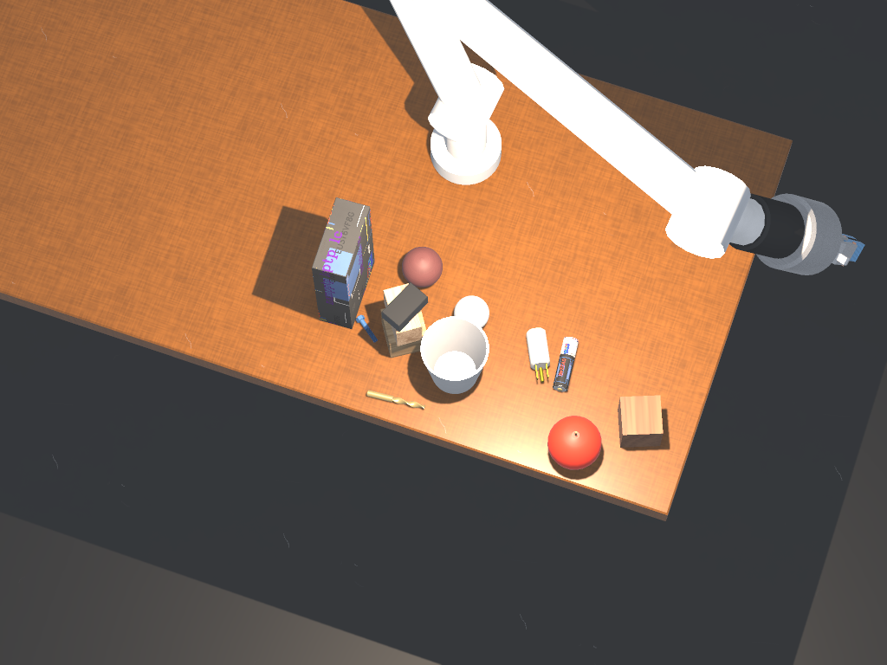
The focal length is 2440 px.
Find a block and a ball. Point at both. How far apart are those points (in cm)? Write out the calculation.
Block: at (640, 421), depth: about 287.3 cm
Ball: at (422, 267), depth: about 294.3 cm
Difference across the image: about 31.6 cm
Depth difference = 294.3 - 287.3 = 7.0 cm
Distance = sqrt(difference across the image^2 + depth difference^2) = sqrt(31.6^2 + 7.0^2) = 32.4 cm
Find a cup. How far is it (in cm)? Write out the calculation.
Pixel: (455, 353)
Edge pixels: (436, 384), (469, 319)
Size in the image = sqrt((469 - 436)^2 + (384 - 319)^2) = 73 px
Physical size: about 8.7 cm
Depth = focal length * physical size / size in the image = 2440 * 8.7 / 73 = 290.8 cm
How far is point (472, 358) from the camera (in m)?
2.944
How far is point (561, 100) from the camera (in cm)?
258.8
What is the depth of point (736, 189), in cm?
256.1
